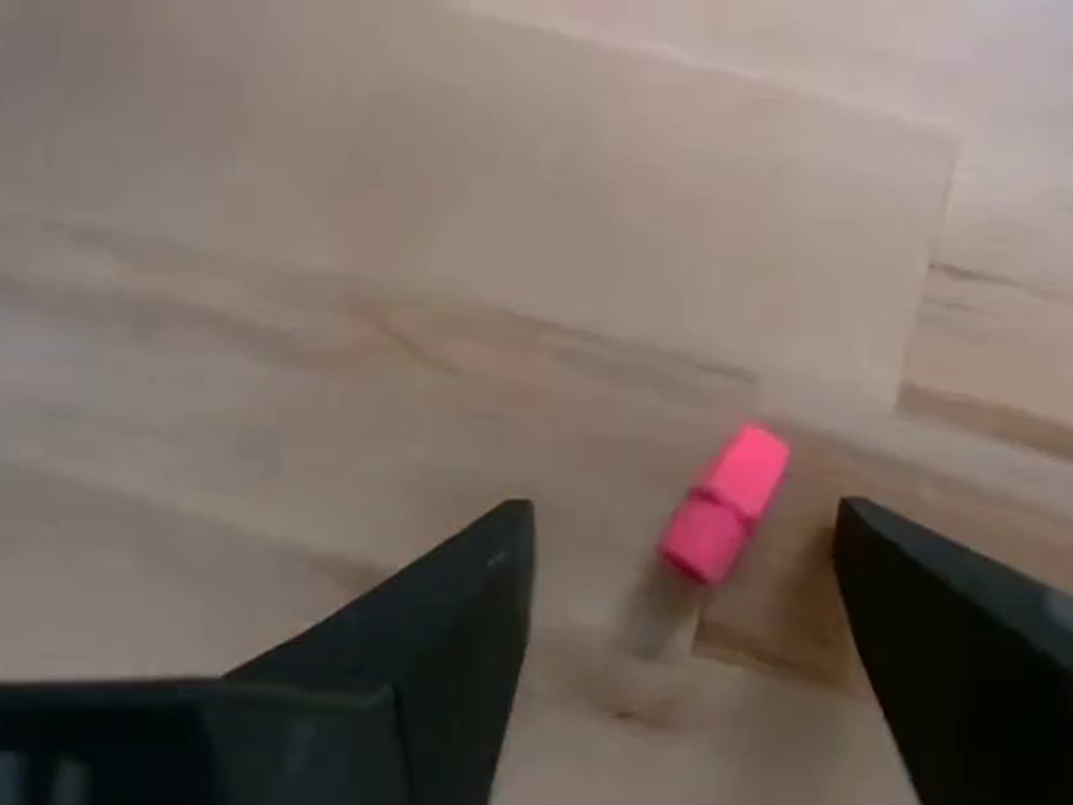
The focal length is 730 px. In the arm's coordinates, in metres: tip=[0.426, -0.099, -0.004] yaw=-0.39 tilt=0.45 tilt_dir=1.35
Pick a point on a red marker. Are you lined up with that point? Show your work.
Red marker: at (725, 506)
Where the gripper would land: (696, 525)
Gap right in the image ≈ 0.004 m
Gap up in the image ≈ 0.003 m
Image right, in the arm's axes = (cos(yaw), sin(yaw)) = (cos(-0.39), sin(-0.39)) = (0.925, -0.380)
Image up, in the arm's axes = (-sin(yaw), cos(yaw)) = (0.380, 0.925)
Move = gap right * image right + gap up * image up = 0.004 * (0.925, -0.380) + 0.003 * (0.380, 0.925) = (0.005, 0.001) m
Goal = tip + move = (0.426, -0.099) + (0.005, 0.001) = (0.431, -0.098) m
Distance to move = sqrt(0.005^2 + 0.001^2) = 0.005 m
Lined up (within 0.02 m)? 0.005 < 0.02, so yes
